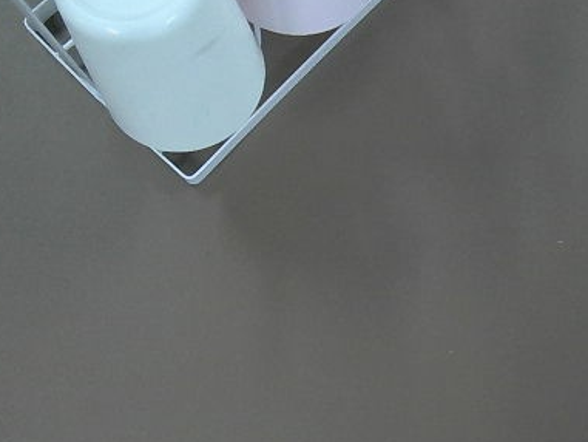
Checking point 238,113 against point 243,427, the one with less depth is point 238,113.
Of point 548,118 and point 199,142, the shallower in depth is point 199,142.
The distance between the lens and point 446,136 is 417 mm.
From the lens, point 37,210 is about 419 mm away.
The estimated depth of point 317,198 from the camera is 414 mm.
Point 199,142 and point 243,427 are 159 mm apart.
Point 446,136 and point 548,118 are 62 mm apart.
